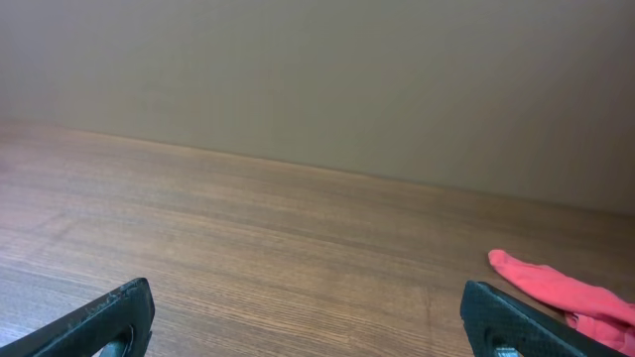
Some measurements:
Question: Could you estimate how far the red garment located at <600, 315> is from the fingertips of the gripper?
Answer: About 15.0 inches

